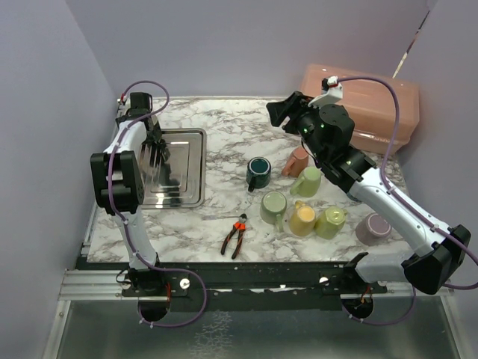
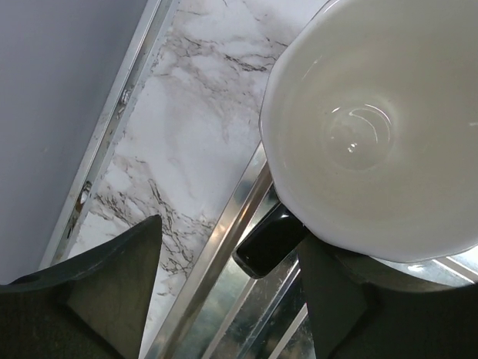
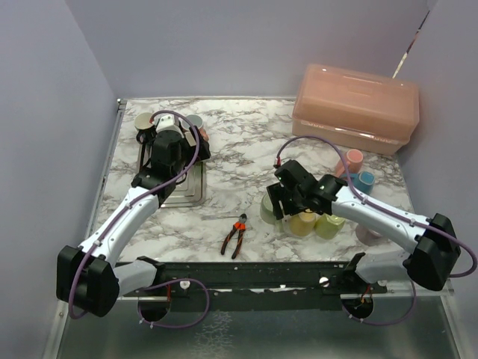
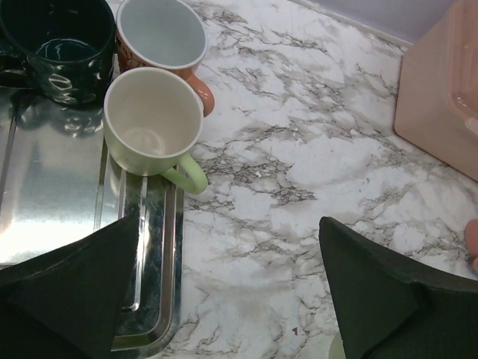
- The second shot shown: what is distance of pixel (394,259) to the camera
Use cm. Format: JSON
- {"value_cm": 9.0}
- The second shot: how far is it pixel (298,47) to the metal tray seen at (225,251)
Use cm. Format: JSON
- {"value_cm": 16.5}
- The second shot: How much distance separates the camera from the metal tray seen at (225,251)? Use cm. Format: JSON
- {"value_cm": 22.6}
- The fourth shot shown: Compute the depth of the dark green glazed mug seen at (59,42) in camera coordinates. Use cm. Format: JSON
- {"value_cm": 32.6}
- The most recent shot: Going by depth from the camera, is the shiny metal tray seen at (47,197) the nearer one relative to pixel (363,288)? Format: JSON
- {"value": false}
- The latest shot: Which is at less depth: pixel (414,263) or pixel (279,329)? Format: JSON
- {"value": "pixel (414,263)"}
